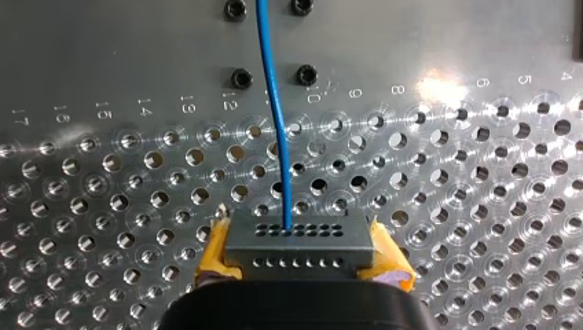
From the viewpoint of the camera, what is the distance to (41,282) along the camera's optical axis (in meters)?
0.22

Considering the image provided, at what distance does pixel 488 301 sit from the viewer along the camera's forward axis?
0.736 ft

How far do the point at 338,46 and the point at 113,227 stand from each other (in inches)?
5.63

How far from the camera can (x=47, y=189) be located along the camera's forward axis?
0.21 metres

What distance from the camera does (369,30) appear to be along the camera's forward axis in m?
0.19

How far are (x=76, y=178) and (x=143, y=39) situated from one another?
0.248ft

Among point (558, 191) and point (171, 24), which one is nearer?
point (171, 24)

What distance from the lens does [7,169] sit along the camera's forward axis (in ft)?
0.67

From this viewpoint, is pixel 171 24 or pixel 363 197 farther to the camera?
pixel 363 197

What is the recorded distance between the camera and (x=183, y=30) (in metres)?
0.19

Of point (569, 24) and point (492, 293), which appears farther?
point (492, 293)

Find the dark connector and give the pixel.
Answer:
[296,241]

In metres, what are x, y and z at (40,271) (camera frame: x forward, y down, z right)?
(0.215, 0.049, -0.131)

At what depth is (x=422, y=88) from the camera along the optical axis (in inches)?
7.79

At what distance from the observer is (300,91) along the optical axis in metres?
0.20

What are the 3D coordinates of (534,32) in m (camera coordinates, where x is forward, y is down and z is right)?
(0.193, -0.067, 0.112)

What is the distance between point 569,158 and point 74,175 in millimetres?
245
